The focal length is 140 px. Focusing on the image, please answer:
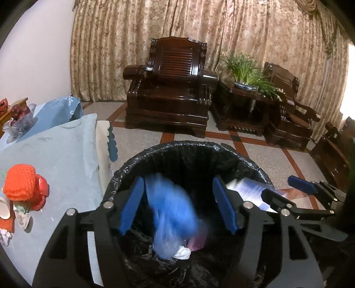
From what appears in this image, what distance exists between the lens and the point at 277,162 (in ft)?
3.709

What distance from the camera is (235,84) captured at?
1305mm

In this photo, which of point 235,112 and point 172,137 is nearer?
point 172,137

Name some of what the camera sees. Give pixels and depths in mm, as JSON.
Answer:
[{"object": "bin", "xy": [190, 150], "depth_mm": 322}]

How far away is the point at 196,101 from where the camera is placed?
3.749 ft

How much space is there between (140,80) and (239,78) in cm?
104.0

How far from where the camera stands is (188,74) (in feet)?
4.960

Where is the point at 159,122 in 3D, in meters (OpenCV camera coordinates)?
(-0.179, -0.218, 1.252)

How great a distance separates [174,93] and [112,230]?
4.277ft

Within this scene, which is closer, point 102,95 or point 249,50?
point 249,50

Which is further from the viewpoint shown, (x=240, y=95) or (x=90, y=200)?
(x=240, y=95)

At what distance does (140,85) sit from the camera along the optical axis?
3.850ft

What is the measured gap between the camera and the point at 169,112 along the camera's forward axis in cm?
121.1

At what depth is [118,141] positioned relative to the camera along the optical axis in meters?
1.151

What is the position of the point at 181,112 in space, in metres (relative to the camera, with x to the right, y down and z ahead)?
(0.027, -0.296, 1.209)

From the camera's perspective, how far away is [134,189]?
95mm

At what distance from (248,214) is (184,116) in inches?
46.87

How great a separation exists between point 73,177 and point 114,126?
1.239 m
